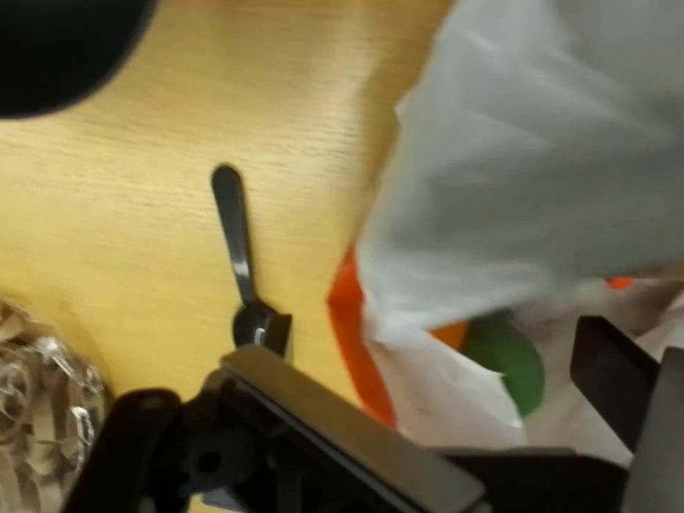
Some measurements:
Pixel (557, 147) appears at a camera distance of 10.8 cm.
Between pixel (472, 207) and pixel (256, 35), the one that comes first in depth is pixel (472, 207).
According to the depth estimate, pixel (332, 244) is 31.2 cm from the camera.
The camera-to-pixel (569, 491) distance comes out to 8.4 cm.
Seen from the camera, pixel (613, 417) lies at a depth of 13.9 cm.
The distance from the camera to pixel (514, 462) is 9.2 cm.
